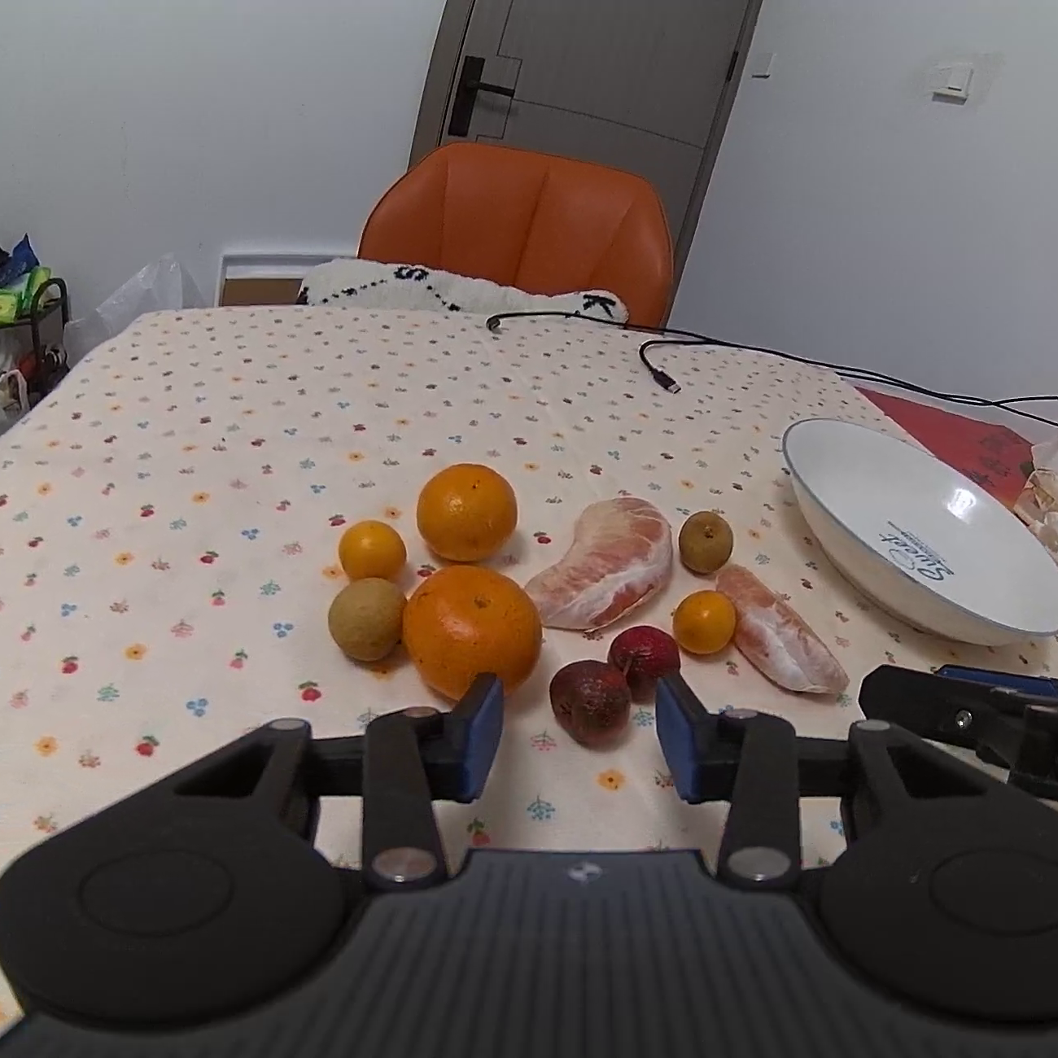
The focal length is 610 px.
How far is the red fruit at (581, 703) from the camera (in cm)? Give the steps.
Real size ≈ 2.4 cm
Opposite edges: (551, 703), (629, 703)
Size in the image = 629 − 551 = 78 px
Depth = focal length × real size ÷ size in the image = 610 × 2.4 ÷ 78 = 18.8 cm
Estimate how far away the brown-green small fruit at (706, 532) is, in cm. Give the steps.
Real size ≈ 2.7 cm
Opposite edges: (706, 511), (706, 573)
Size in the image = 573 − 511 = 62 px
Depth = focal length × real size ÷ size in the image = 610 × 2.7 ÷ 62 = 26.6 cm
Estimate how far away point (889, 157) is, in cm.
97.9
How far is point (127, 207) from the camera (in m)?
1.080
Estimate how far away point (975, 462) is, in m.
0.566
